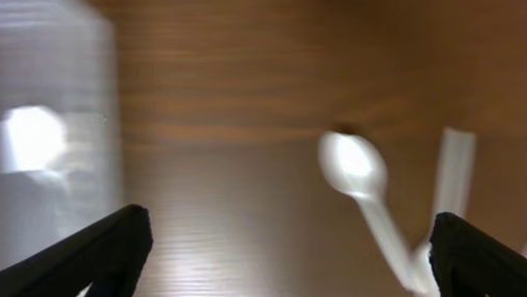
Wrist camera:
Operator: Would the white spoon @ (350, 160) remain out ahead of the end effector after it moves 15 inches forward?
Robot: No
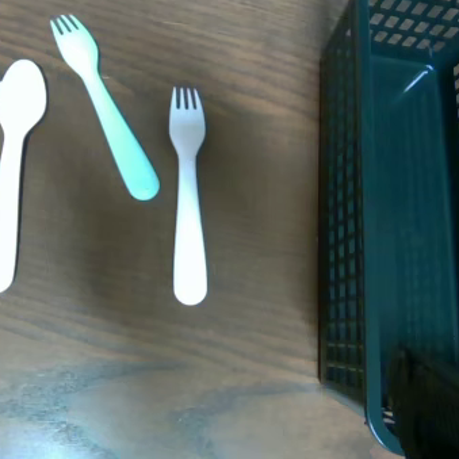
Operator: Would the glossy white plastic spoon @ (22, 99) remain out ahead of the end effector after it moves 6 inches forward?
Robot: Yes
